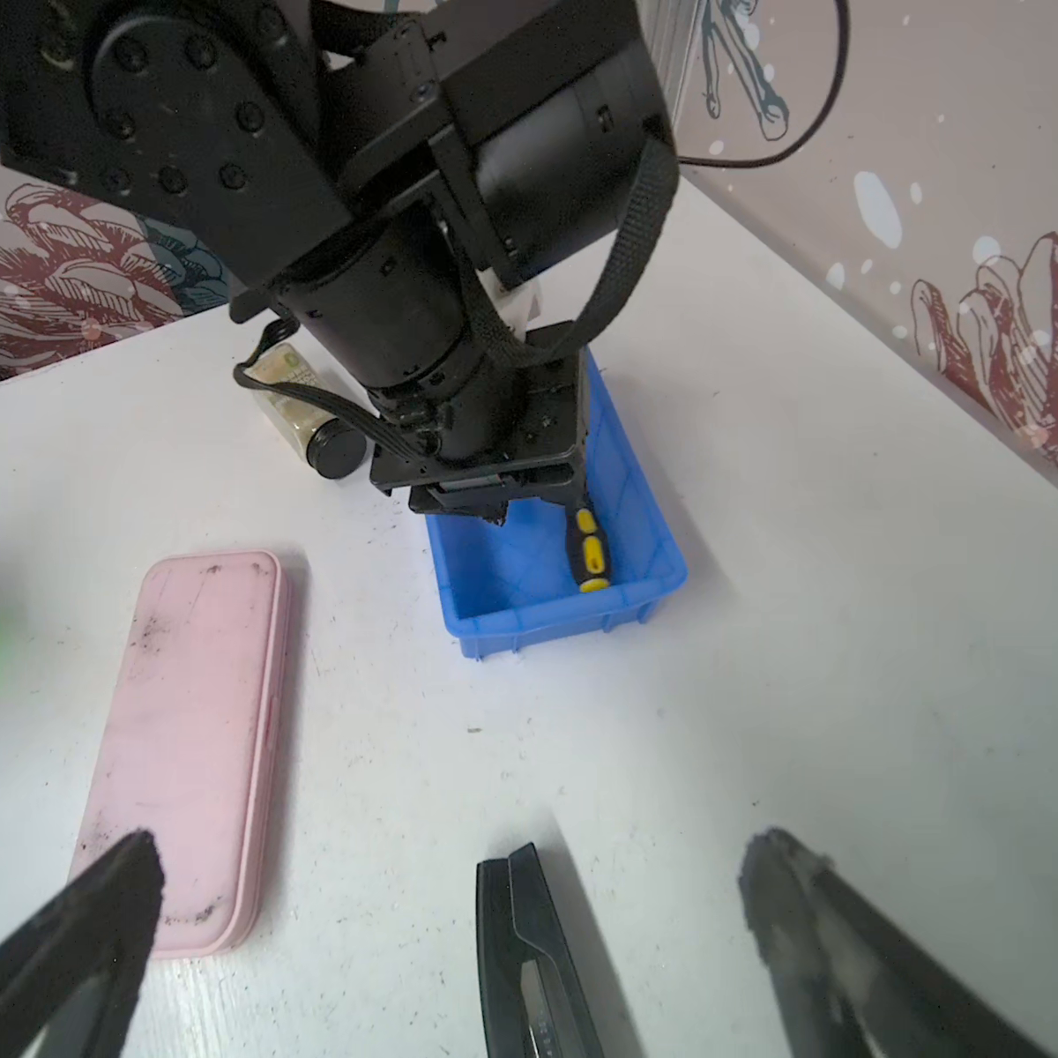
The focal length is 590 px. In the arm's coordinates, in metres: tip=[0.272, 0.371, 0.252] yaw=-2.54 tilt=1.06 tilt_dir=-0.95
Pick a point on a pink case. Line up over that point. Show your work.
Pink case: pixel (186, 758)
Where the gripper would land: (469, 921)
Error right in the image ≈ -0.147 m
Error up in the image ≈ 0.070 m
Image right, in the arm's axes = (cos(yaw), sin(yaw)) = (cos(-2.54), sin(-2.54)) = (-0.824, -0.566)
Image up, in the arm's axes = (-sin(yaw), cos(yaw)) = (0.566, -0.824)
Move = error right * image right + error up * image up = -0.147 * (-0.824, -0.566) + 0.070 * (0.566, -0.824) = (0.161, 0.026) m
Target = tip + move = (0.272, 0.371) + (0.161, 0.026) = (0.433, 0.397) m
Length of the move = sqrt(0.161^2 + 0.026^2) = 0.163 m
Already lined up (within 0.02 m)? 0.163 >= 0.02, so no
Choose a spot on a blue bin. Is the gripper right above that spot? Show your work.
Blue bin: pixel (526, 575)
Where the gripper would land: (469, 921)
Error right in the image ≈ 0.042 m
Error up in the image ≈ 0.178 m
Image right, in the arm's axes = (cos(yaw), sin(yaw)) = (cos(-2.54), sin(-2.54)) = (-0.824, -0.566)
Image up, in the arm's axes = (-sin(yaw), cos(yaw)) = (0.566, -0.824)
Move = error right * image right + error up * image up = 0.042 * (-0.824, -0.566) + 0.178 * (0.566, -0.824) = (0.066, -0.170) m
Target = tip + move = (0.272, 0.371) + (0.066, -0.170) = (0.338, 0.201) m
Length of the move = sqrt(0.066^2 + (-0.170)^2) = 0.182 m
Lined up (within 0.02 m)? 0.182 >= 0.02, so no
